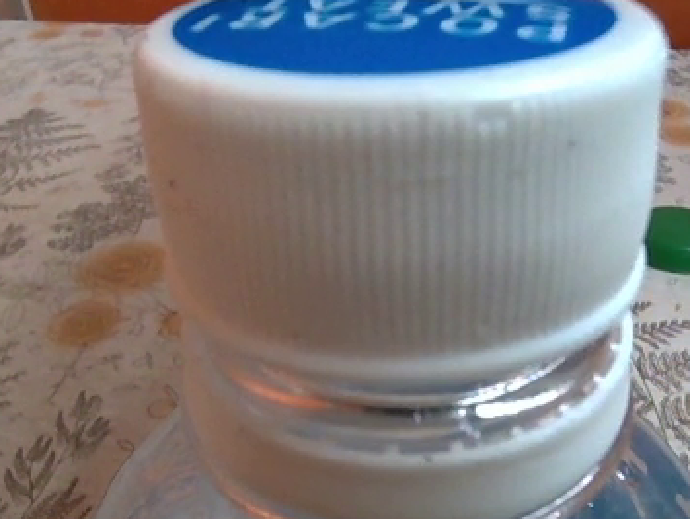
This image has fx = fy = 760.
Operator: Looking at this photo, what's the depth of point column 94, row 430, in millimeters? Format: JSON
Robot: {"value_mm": 251}
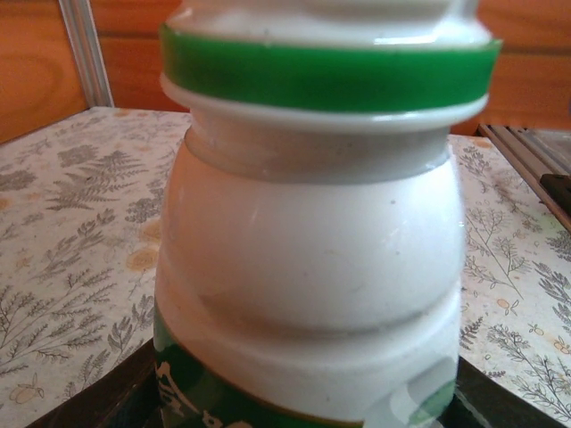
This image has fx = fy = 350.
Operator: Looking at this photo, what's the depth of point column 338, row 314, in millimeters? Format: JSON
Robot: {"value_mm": 56}
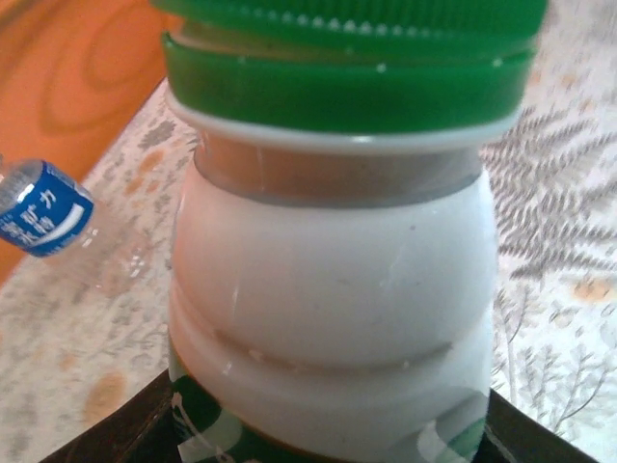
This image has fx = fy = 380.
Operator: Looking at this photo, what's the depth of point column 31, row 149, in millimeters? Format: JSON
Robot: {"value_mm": 507}
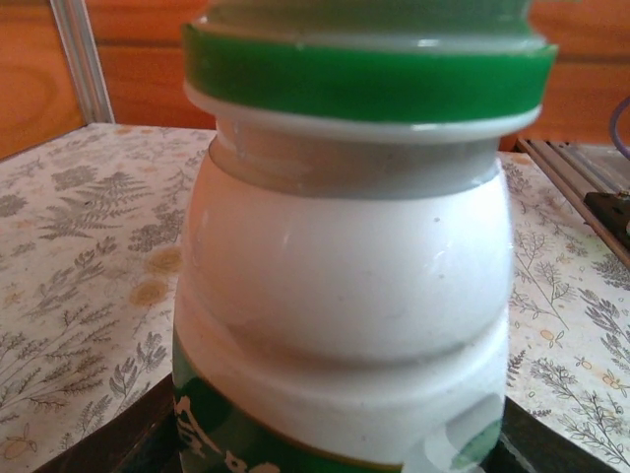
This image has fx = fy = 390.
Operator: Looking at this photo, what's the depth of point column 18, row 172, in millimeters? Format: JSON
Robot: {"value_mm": 469}
